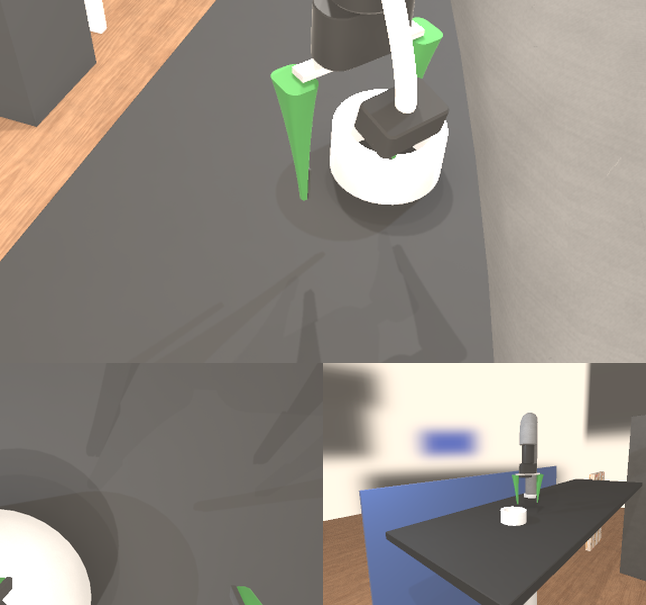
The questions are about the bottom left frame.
The point at x=225, y=524 appears at a camera distance of 167 millimeters.
From the lens, the point at x=38, y=581 is about 128 millimeters away.
In this image, the depth of the point at x=213, y=544 is roughly 170 millimeters.
The estimated depth of the point at x=291, y=506 from the camera is 165 millimeters.
